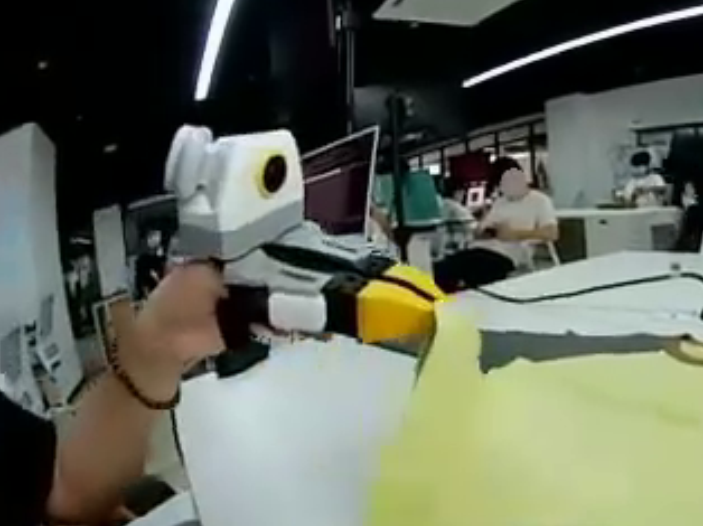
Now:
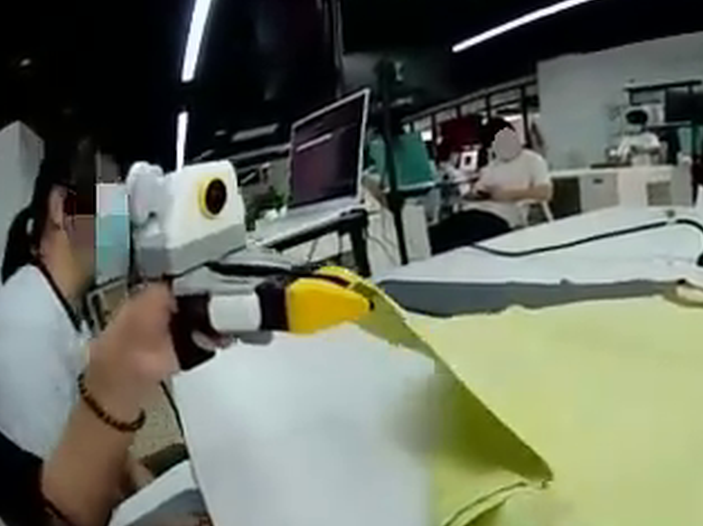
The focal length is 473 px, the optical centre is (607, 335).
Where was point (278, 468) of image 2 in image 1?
[281, 515]
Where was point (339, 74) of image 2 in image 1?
[350, 107]
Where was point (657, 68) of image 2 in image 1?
[664, 109]
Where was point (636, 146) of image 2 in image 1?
[642, 187]
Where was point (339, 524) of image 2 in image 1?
out of view
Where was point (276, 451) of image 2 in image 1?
[278, 496]
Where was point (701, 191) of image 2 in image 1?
out of view
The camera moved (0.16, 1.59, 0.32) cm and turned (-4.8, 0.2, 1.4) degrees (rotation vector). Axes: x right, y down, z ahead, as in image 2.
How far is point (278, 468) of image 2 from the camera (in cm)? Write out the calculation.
Match in image 1: (281, 515)
Lens distortion: too large to triangulate
Depth by eye: about 24.6 cm
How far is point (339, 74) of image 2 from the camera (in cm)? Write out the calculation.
Match in image 1: (350, 107)
Lens distortion: too large to triangulate
Depth by eye: about 83.3 cm
